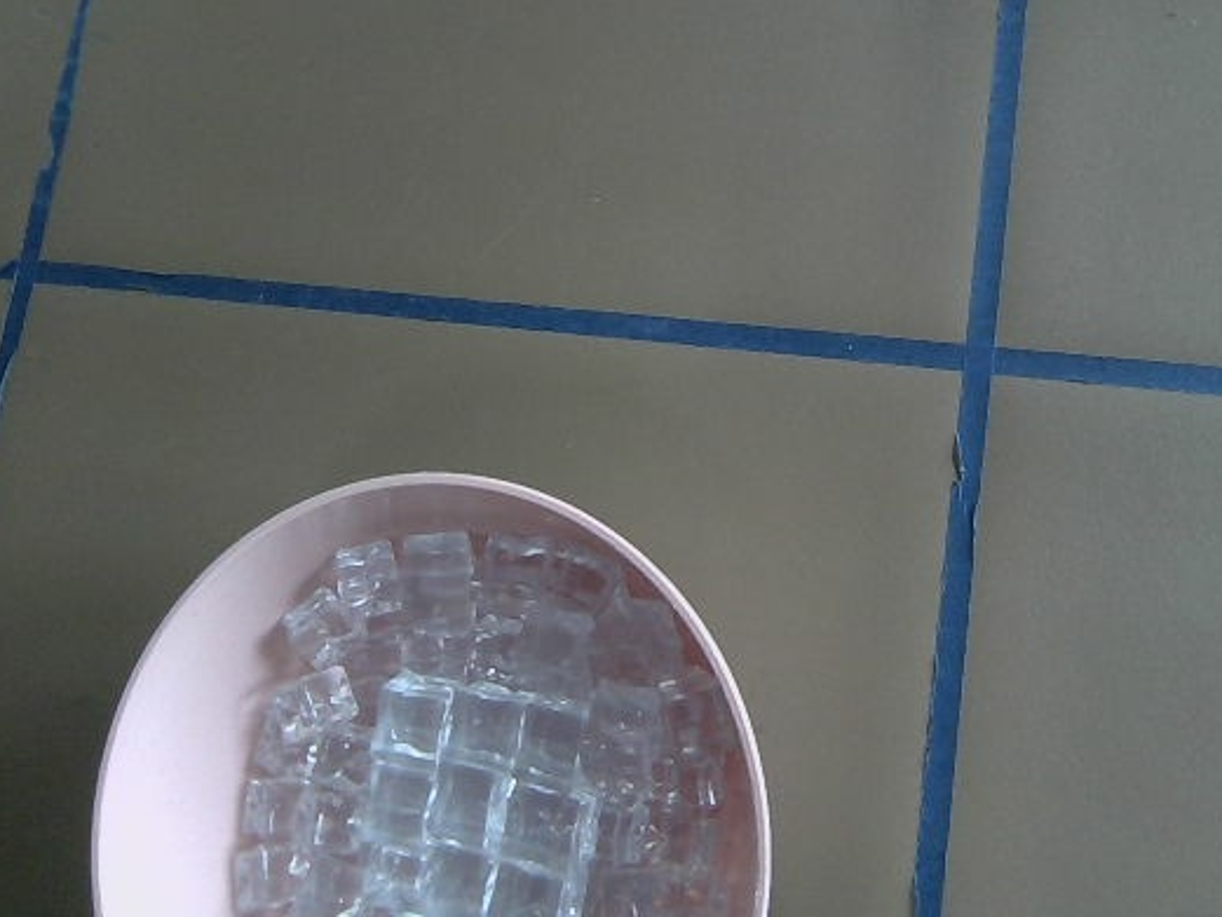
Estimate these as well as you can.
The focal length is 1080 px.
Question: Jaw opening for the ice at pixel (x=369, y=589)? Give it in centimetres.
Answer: 2.1 centimetres

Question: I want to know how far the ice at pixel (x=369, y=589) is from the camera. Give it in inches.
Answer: 14.2 inches

